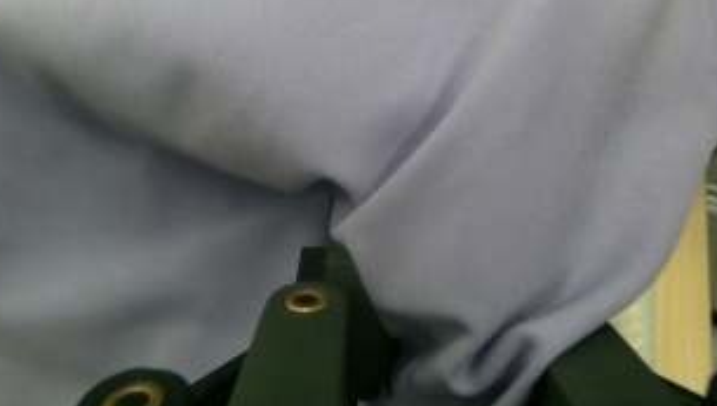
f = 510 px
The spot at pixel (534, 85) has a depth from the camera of 75 mm.
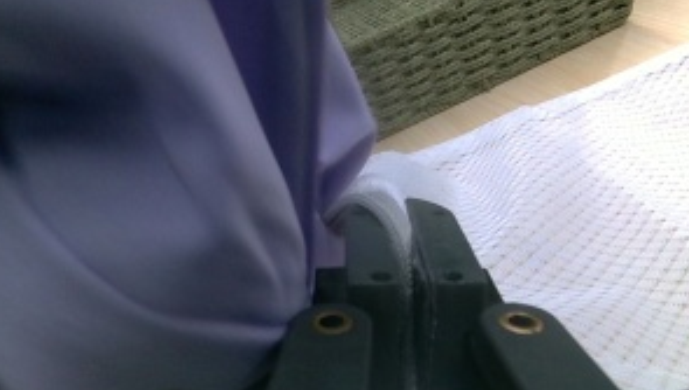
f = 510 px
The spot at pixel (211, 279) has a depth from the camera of 71 mm.
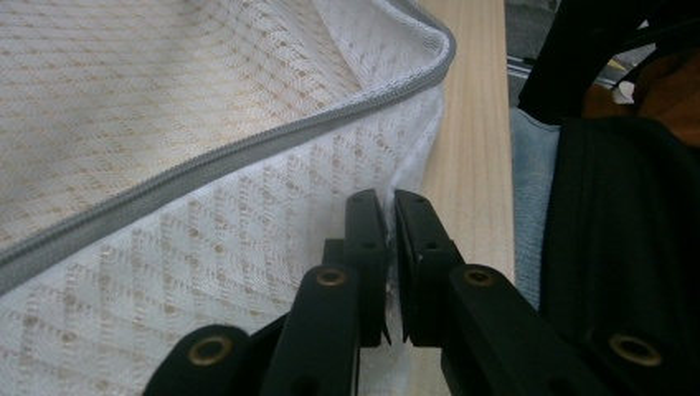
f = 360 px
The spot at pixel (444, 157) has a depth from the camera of 137 mm.
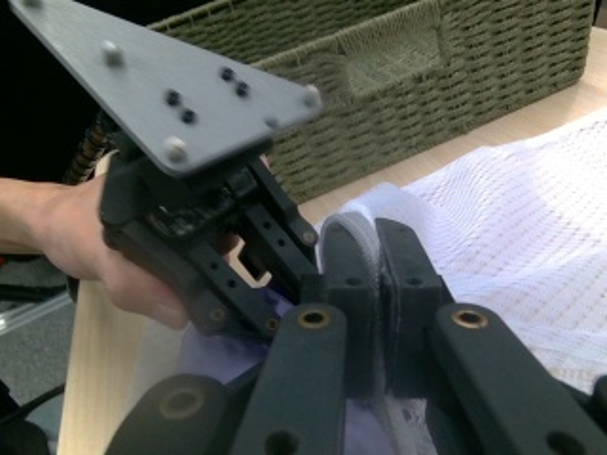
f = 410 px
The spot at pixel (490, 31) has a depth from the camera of 318 mm.
